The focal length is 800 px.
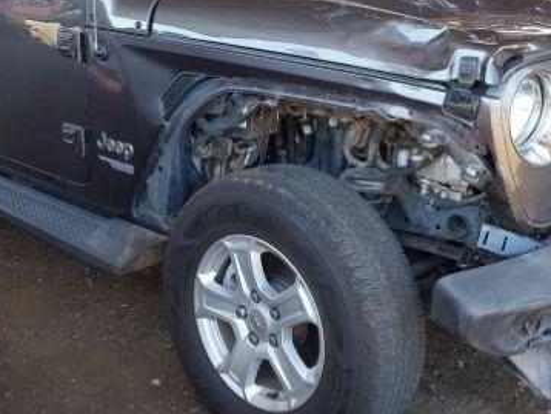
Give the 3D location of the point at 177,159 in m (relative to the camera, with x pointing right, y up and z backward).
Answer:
(-0.36, 0.17, -2.89)

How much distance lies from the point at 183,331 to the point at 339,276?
76 centimetres

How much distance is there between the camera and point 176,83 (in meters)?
2.77

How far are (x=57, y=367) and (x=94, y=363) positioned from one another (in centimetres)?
14

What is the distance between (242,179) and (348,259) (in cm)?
46

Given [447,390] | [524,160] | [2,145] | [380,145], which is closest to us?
[524,160]

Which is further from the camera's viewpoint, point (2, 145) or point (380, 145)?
point (2, 145)

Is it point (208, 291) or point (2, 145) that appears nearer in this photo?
point (208, 291)

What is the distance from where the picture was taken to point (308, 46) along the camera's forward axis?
91.5 inches

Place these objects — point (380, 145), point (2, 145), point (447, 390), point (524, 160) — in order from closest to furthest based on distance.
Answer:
point (524, 160)
point (380, 145)
point (447, 390)
point (2, 145)

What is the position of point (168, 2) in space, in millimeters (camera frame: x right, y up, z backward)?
(-372, 711, -2725)

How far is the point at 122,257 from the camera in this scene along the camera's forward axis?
2953mm

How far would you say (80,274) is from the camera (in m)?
3.99

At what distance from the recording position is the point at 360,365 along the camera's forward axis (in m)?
2.23

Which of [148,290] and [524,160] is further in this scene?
[148,290]

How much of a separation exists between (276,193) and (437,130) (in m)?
0.50

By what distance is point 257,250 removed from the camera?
2.48 m

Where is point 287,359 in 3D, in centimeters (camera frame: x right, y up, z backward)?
(3, -47, -250)

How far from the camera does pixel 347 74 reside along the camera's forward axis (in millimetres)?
2252

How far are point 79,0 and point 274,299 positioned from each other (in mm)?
1388

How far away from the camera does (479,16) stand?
226cm

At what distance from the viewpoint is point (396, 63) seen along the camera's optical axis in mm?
2142

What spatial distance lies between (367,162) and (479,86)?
0.57m
